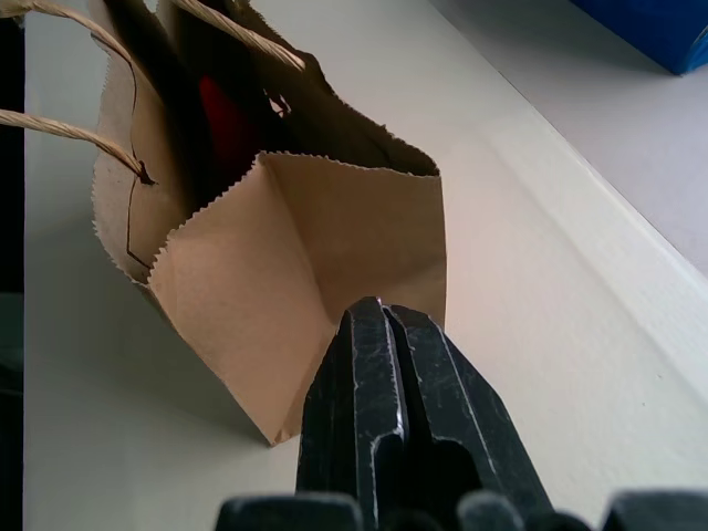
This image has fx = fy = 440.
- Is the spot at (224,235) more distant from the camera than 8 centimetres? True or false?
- True
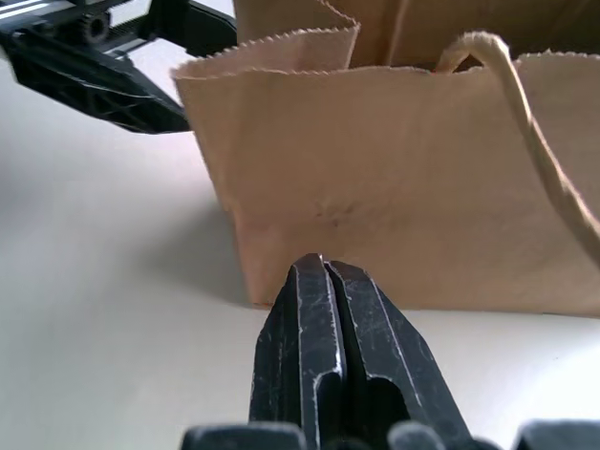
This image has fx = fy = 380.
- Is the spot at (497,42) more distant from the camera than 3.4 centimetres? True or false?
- True
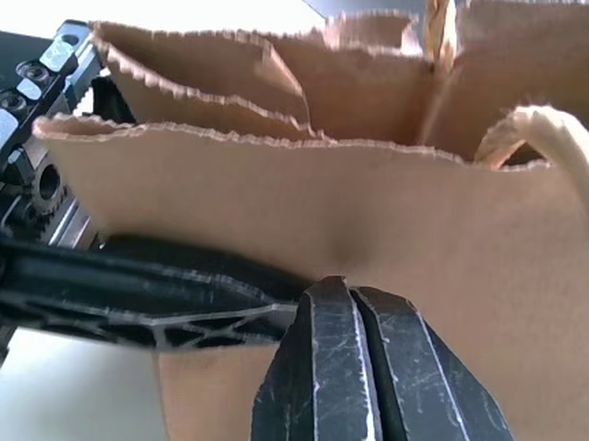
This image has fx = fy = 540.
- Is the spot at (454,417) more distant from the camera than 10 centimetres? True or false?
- False
